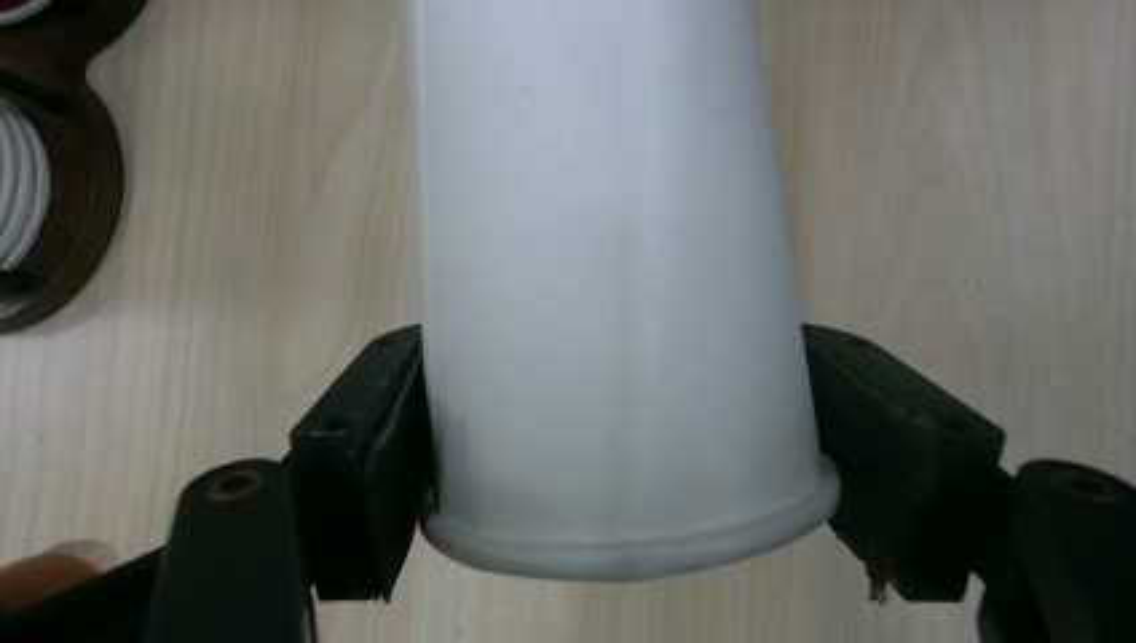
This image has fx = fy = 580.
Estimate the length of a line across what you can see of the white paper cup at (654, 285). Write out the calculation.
Real size ≈ 4.9 cm
Edge pixels: (425, 292), (792, 281)
Size in pixels = √((792 − 425)² + (292 − 281)²) = 367 px
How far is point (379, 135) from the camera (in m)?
0.198
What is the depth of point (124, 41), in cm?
21.8
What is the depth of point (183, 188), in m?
0.208
